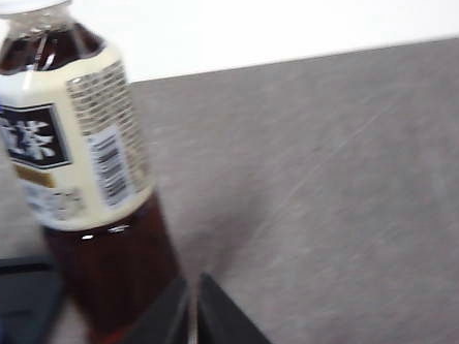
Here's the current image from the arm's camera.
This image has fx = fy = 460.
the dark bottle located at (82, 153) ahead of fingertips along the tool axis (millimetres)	72
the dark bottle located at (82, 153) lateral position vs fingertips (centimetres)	left 4.4
